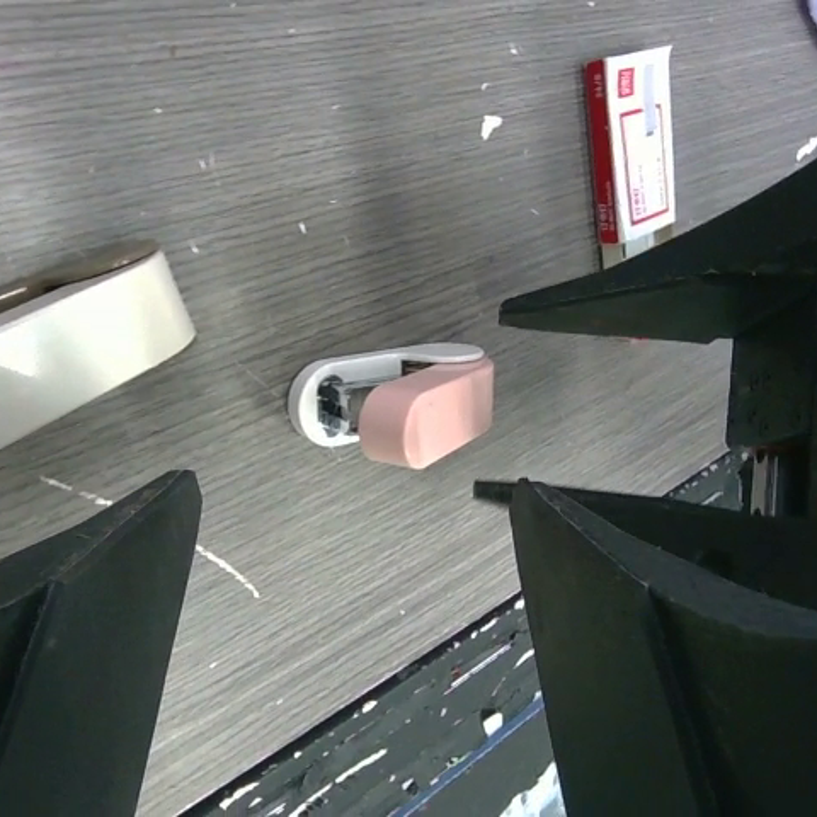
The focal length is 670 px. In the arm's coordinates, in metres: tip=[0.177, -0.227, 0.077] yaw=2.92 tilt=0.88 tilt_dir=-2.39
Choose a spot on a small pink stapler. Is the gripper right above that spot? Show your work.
Small pink stapler: pixel (414, 404)
Spot straight below the gripper: (233, 432)
Offset right in the image ~ 0.030 m
Offset up in the image ~ 0.014 m
Image right, in the arm's axes = (cos(yaw), sin(yaw)) = (cos(2.92), sin(2.92)) = (-0.976, 0.220)
Image up, in the arm's axes = (-sin(yaw), cos(yaw)) = (-0.220, -0.976)
Move = offset right * image right + offset up * image up = 0.030 * (-0.976, 0.220) + 0.014 * (-0.220, -0.976) = (-0.032, -0.007) m
Target = tip + move = (0.177, -0.227) + (-0.032, -0.007) = (0.145, -0.234) m
Distance to move = sqrt((-0.032)**2 + (-0.007)**2) = 0.033 m
Lined up (within 0.02 m)? 0.033 >= 0.02, so no
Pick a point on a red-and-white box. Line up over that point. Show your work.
Red-and-white box: pixel (628, 101)
Spot straight below the gripper: (233, 432)
Offset right in the image ~ 0.155 m
Offset up in the image ~ 0.114 m
Image right, in the arm's axes = (cos(yaw), sin(yaw)) = (cos(2.92), sin(2.92)) = (-0.976, 0.220)
Image up, in the arm's axes = (-sin(yaw), cos(yaw)) = (-0.220, -0.976)
Move = offset right * image right + offset up * image up = 0.155 * (-0.976, 0.220) + 0.114 * (-0.220, -0.976) = (-0.176, -0.077) m
Target = tip + move = (0.177, -0.227) + (-0.176, -0.077) = (0.001, -0.304) m
Distance to move = sqrt((-0.176)**2 + (-0.077)**2) = 0.192 m
Lined up to begin with (within 0.02 m)? 0.192 >= 0.02, so no
